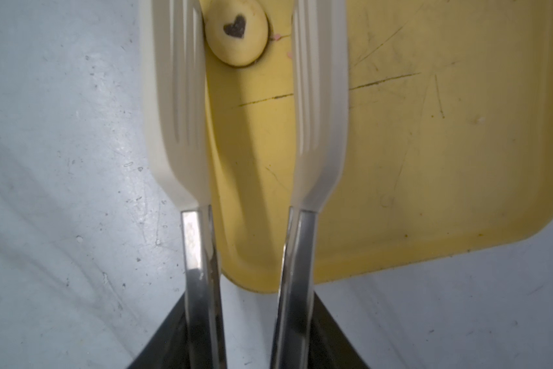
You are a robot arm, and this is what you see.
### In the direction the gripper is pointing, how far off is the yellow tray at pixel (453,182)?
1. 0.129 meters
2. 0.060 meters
2

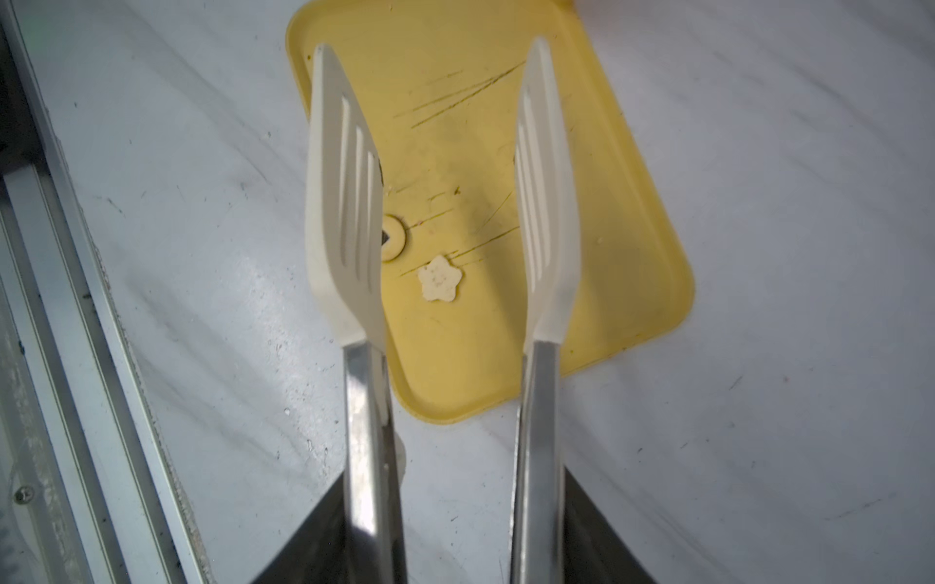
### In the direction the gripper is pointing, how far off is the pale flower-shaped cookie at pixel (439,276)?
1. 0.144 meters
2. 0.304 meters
1

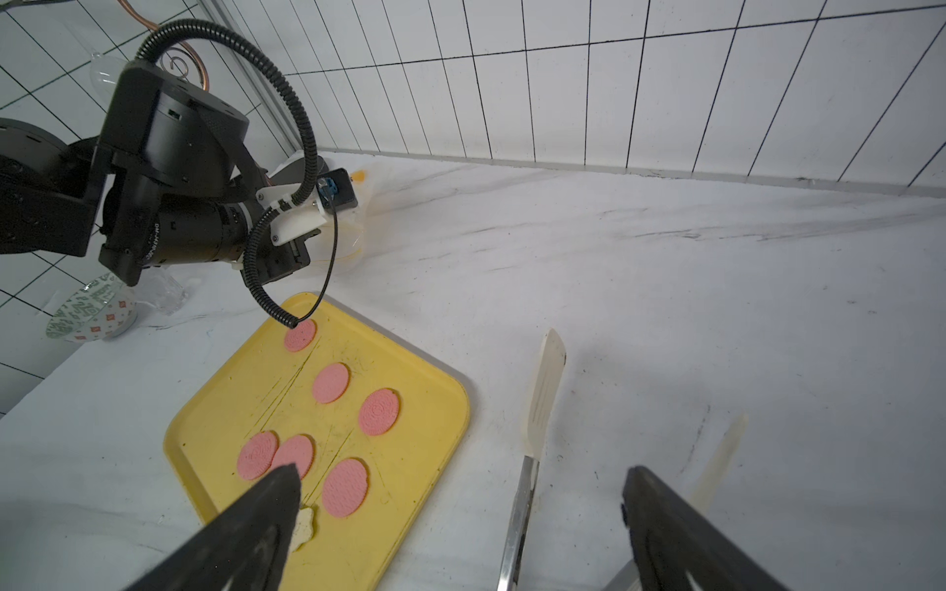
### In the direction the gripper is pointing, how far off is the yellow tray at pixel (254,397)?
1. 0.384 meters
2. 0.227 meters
2

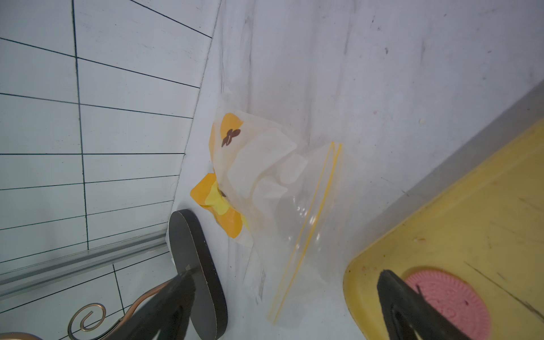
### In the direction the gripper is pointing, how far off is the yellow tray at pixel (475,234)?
0.016 meters

